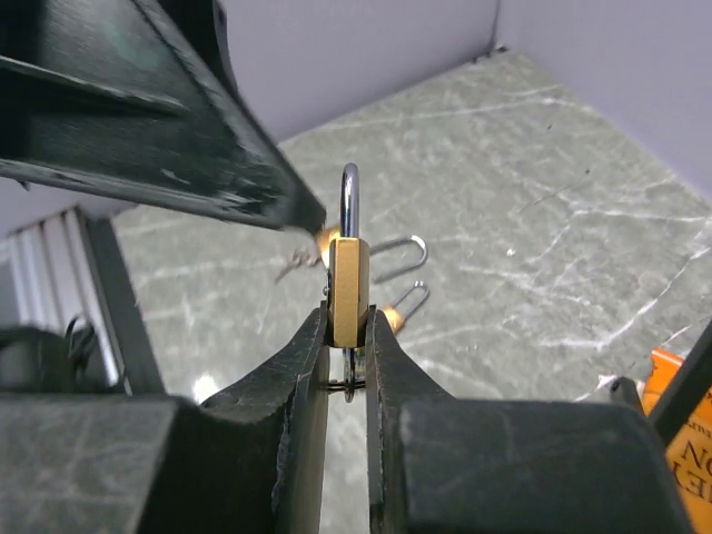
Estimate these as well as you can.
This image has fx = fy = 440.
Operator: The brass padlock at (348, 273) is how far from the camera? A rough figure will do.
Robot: About 0.12m
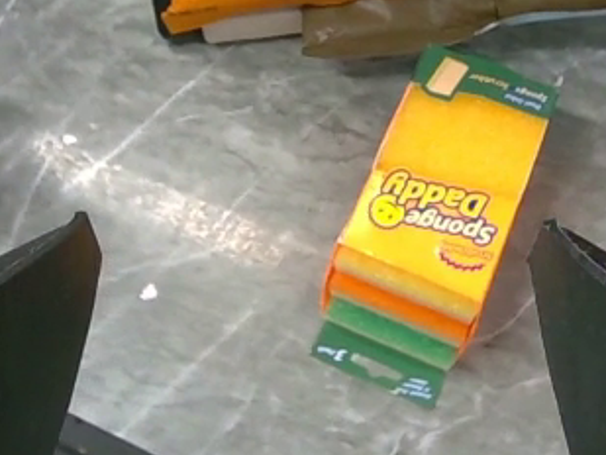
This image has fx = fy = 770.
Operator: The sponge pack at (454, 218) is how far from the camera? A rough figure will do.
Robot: About 0.36m
